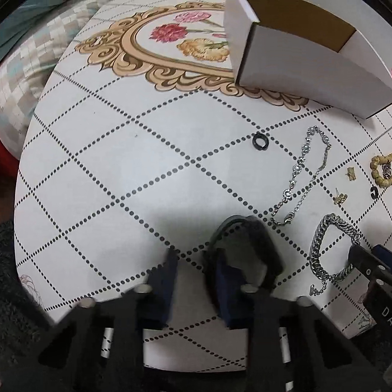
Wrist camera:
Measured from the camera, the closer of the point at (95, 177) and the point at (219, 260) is the point at (219, 260).
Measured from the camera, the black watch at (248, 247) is 13.0cm away.
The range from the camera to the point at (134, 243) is 12.9cm.
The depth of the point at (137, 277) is 12.7cm.
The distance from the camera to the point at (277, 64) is 10.8cm.
